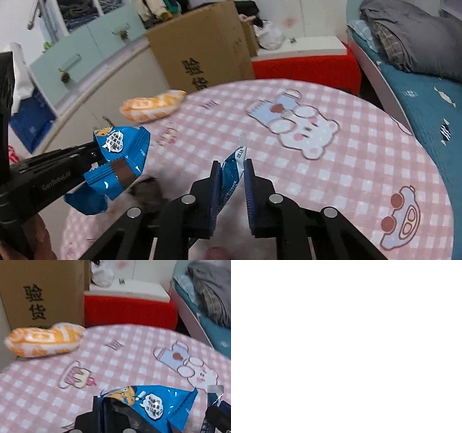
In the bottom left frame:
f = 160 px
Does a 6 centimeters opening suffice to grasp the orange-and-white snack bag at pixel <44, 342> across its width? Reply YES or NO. YES
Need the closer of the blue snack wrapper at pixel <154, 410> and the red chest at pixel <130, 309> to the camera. Looks like the blue snack wrapper.
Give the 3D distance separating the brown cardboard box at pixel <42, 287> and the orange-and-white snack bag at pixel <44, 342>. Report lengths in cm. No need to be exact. Around 66 centimeters, point to point.
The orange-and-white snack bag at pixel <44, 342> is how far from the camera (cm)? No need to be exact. Roughly 24 centimeters.
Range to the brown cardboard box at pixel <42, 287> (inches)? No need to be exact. That's 30 inches.
